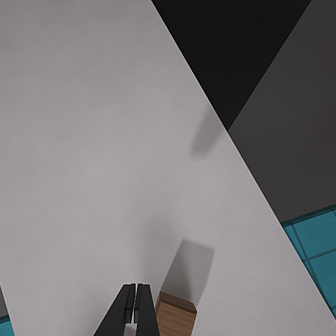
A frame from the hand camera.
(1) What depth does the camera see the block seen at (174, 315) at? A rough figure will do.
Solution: roughly 16 cm
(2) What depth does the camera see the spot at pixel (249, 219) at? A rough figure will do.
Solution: roughly 20 cm
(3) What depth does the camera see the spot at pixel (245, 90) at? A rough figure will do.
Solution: roughly 76 cm
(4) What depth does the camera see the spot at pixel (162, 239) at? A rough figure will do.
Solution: roughly 19 cm
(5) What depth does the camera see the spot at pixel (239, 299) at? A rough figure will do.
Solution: roughly 18 cm
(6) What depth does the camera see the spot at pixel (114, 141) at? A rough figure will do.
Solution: roughly 21 cm
